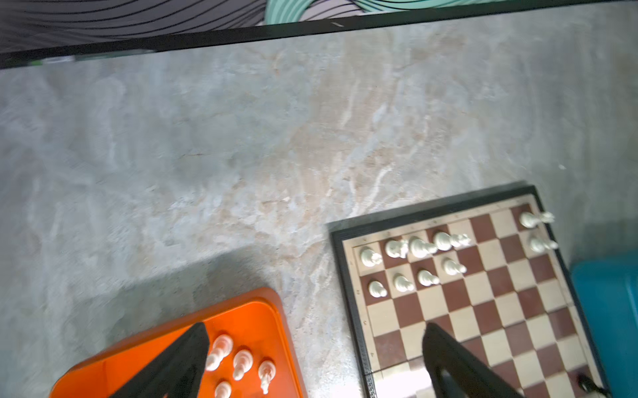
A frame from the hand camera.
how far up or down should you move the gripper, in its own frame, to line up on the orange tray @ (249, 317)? Down: 0.127 m
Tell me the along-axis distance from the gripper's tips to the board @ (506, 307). About 0.124 m
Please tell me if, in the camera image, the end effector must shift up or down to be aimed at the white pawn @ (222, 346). Down
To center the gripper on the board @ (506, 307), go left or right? Right
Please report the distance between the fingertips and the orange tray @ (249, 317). About 0.181 m
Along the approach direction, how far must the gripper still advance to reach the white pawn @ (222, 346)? About 0.084 m
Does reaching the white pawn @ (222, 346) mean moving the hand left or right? Left
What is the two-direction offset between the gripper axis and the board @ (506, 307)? Right: 0.232 m, then down: 0.136 m
